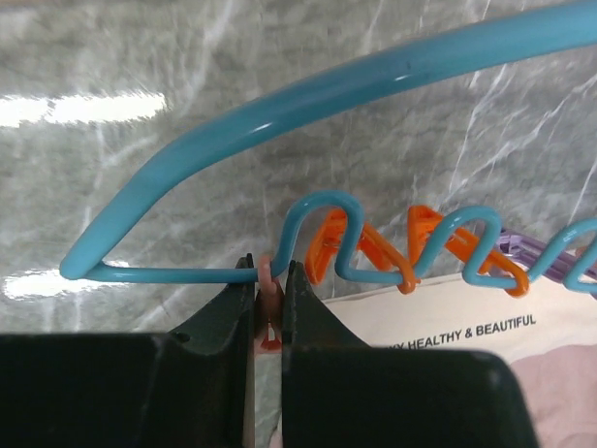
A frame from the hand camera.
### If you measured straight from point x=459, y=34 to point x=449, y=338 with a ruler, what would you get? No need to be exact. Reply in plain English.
The direct distance between point x=459, y=34 and point x=449, y=338 works out to 23 cm.

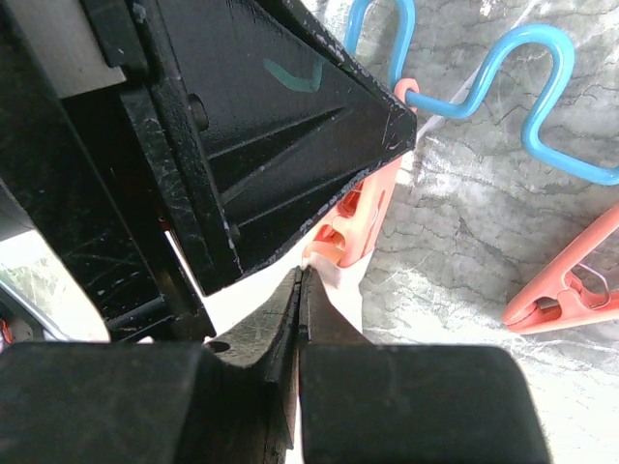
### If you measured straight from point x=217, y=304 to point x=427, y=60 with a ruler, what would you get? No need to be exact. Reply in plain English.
The direct distance between point x=217, y=304 and point x=427, y=60 works out to 18 cm.

